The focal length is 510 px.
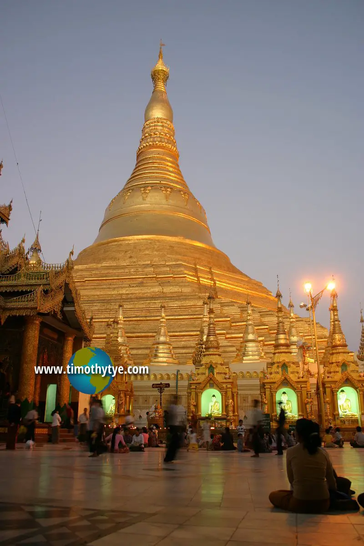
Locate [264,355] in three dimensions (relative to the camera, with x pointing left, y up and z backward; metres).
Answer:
(-4.24, -4.24, -26.03)

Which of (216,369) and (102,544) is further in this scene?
(216,369)

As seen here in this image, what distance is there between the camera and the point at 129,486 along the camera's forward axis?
5625 mm

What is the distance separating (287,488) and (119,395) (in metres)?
16.6

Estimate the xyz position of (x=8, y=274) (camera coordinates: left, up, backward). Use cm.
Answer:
(610, -4, -1788)

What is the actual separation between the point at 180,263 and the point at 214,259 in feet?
14.5

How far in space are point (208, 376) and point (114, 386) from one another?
404 centimetres

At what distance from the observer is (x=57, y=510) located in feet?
13.4

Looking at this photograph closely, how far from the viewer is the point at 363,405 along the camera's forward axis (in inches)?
828

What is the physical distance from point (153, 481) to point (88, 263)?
31.3 metres

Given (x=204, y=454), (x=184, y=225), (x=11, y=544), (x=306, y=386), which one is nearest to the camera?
(x=11, y=544)

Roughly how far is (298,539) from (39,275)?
14713mm

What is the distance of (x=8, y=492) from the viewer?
16.3 ft

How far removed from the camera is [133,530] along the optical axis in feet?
11.3

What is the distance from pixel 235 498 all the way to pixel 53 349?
1499cm

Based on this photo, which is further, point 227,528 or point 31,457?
point 31,457

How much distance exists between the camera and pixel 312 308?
797 inches

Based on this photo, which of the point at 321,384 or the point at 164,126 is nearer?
the point at 321,384

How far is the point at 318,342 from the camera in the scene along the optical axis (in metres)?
30.6

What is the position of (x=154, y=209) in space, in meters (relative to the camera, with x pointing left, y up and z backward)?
(2.23, 5.07, -40.53)

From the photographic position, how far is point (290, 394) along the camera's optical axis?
21.8 m

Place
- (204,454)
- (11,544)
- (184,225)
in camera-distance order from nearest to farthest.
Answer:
(11,544)
(204,454)
(184,225)

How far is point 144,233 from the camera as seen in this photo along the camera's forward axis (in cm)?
3831
